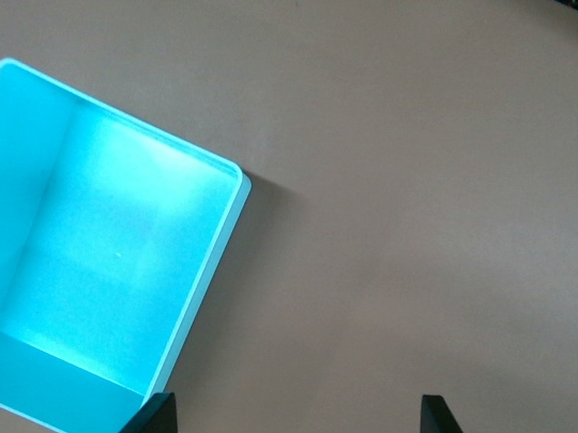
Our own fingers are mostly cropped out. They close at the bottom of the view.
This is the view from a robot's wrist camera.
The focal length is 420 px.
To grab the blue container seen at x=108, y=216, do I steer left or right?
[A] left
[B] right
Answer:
A
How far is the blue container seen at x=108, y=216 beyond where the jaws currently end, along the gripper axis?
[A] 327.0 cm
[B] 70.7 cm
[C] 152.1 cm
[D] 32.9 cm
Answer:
D
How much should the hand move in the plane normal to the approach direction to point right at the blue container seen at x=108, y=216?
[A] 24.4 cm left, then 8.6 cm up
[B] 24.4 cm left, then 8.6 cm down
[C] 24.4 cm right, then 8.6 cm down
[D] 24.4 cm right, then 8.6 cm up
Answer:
A
